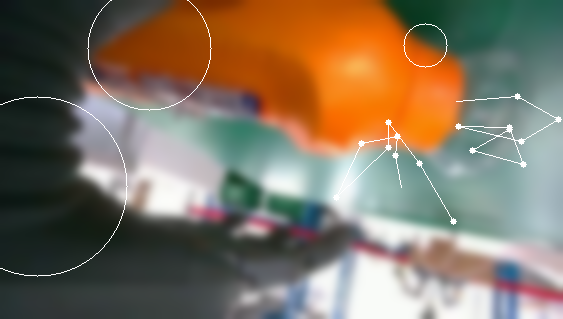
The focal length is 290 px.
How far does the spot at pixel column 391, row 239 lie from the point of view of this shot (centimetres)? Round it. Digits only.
86
